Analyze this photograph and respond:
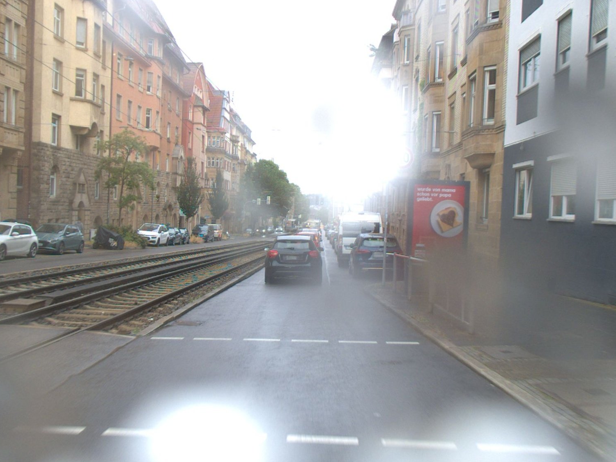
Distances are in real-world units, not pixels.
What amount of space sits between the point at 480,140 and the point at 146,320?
15.1 meters

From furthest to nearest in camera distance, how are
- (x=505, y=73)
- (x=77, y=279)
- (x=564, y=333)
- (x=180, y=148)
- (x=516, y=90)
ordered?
(x=180, y=148)
(x=505, y=73)
(x=516, y=90)
(x=77, y=279)
(x=564, y=333)

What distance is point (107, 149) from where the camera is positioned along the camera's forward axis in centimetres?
4375

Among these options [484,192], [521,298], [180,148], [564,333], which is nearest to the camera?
[564,333]

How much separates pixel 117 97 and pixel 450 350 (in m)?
50.2

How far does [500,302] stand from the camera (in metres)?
13.5

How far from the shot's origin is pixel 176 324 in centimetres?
1101

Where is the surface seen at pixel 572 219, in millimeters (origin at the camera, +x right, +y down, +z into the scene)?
(6108, -263, 15460)

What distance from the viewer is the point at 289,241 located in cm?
1957

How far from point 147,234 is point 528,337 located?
143 feet

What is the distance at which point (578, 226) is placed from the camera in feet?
49.9

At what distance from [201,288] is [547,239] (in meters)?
9.06

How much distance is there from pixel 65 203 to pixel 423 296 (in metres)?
34.9

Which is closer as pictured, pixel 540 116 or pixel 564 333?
pixel 564 333

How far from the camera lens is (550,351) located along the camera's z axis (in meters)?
8.06

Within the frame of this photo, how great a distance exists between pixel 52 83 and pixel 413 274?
33.7 meters

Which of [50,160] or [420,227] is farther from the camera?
[50,160]

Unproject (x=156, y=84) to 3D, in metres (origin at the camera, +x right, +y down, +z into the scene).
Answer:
(-14.49, -13.37, 63.06)

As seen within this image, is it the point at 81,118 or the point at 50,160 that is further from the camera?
the point at 81,118

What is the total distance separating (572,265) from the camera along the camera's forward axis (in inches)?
610

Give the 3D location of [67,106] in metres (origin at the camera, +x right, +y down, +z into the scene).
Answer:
(-15.98, -7.88, 43.56)

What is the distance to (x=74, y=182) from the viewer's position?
4546 cm

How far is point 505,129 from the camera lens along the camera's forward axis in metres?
21.7
